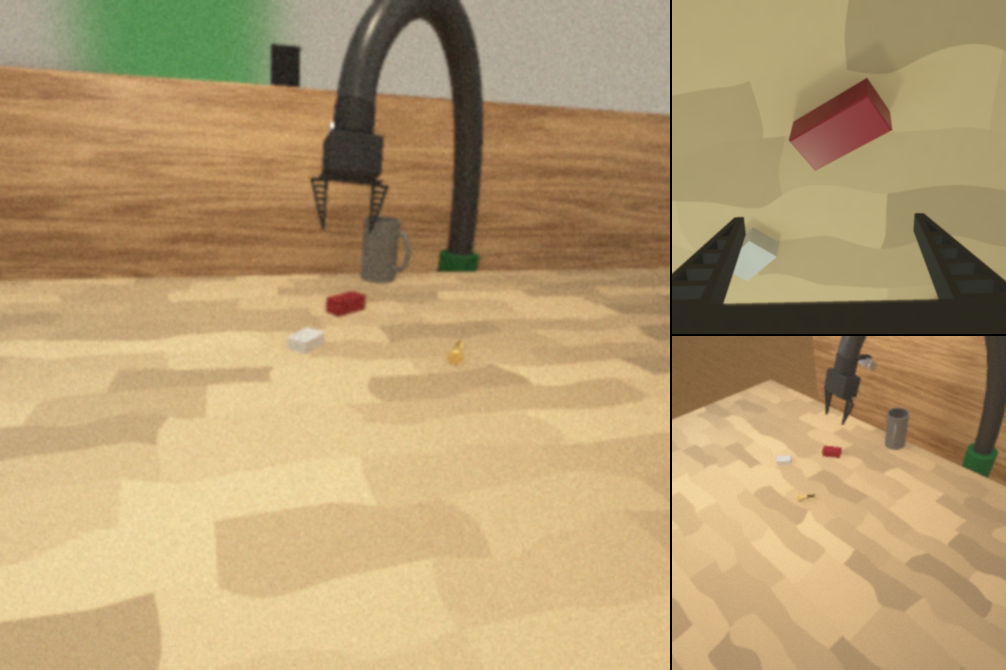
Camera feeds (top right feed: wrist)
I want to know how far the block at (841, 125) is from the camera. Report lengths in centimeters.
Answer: 24.8 centimeters or so.
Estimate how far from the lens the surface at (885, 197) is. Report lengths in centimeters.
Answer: Estimated at 31.5 centimeters.
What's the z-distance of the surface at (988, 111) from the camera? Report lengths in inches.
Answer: Its depth is about 10.5 inches.
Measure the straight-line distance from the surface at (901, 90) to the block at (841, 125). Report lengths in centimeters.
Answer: approx 4.6 centimeters
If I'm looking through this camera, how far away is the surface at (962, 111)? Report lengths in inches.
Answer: I'd say 10.5 inches.
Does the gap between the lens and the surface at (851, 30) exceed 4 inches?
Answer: Yes.
